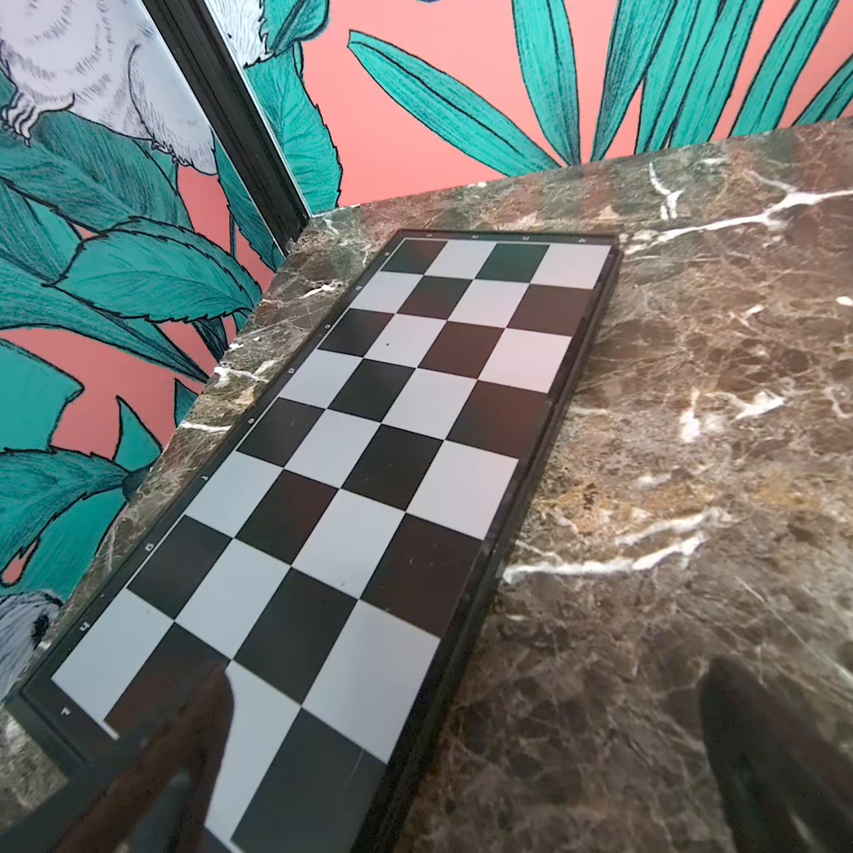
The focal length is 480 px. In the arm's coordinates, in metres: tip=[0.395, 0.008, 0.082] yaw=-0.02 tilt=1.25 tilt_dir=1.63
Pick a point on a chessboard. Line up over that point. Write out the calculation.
Chessboard: pixel (316, 570)
Spot straight below the gripper: (520, 761)
Offset right in the image ≈ -0.065 m
Offset up in the image ≈ 0.054 m
Image right, in the arm's axes = (cos(yaw), sin(yaw)) = (cos(-0.02), sin(-0.02)) = (1.000, -0.020)
Image up, in the arm's axes = (-sin(yaw), cos(yaw)) = (0.020, 1.000)
Move = offset right * image right + offset up * image up = -0.065 * (1.000, -0.020) + 0.054 * (0.020, 1.000) = (-0.064, 0.055) m
Target = tip + move = (0.395, 0.008) + (-0.064, 0.055) = (0.331, 0.063) m
Distance to move = sqrt((-0.064)^2 + 0.055^2) = 0.084 m
Lined up before moving (within 0.02 m)? 0.084 >= 0.02, so no
